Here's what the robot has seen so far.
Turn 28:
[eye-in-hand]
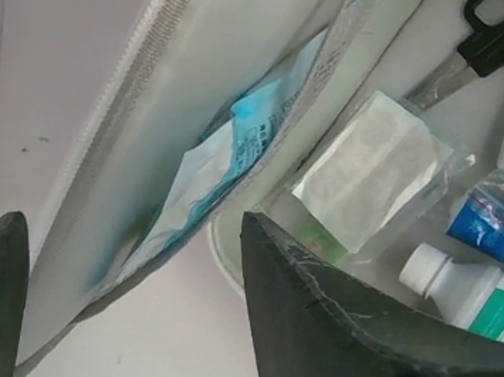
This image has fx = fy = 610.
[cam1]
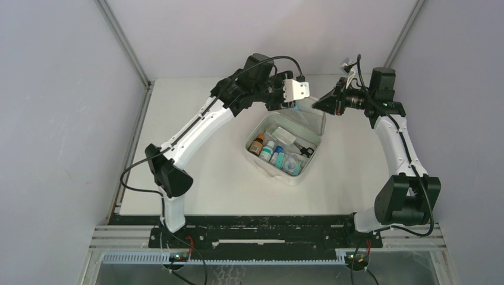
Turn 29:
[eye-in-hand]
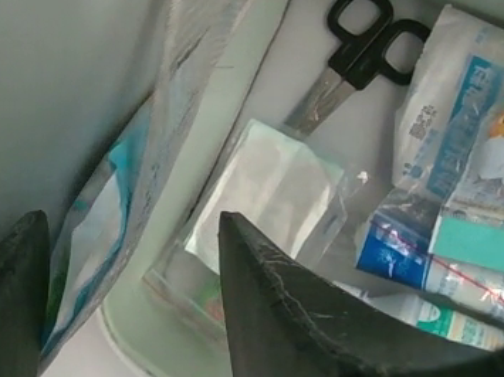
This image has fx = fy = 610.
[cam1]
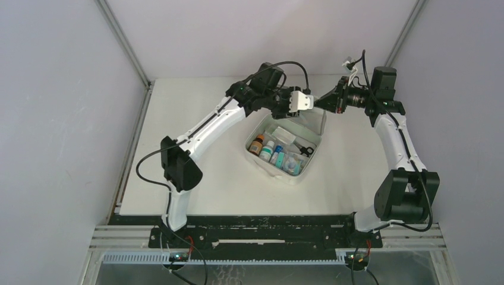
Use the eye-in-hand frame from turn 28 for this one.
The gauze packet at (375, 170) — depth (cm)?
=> 40.3 centimeters
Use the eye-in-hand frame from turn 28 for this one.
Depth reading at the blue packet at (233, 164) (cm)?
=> 18.9 centimeters
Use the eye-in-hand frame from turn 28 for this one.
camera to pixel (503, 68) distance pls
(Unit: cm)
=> 39.6 centimeters
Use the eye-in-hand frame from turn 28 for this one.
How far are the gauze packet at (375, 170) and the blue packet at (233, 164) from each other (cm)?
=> 22.9 centimeters
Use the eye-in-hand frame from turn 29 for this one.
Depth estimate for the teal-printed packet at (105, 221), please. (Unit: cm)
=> 14.0 centimeters
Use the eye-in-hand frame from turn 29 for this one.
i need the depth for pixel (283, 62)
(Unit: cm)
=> 37.1 centimeters
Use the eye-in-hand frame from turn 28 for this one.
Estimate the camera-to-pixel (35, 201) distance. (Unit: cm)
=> 56.7 centimeters
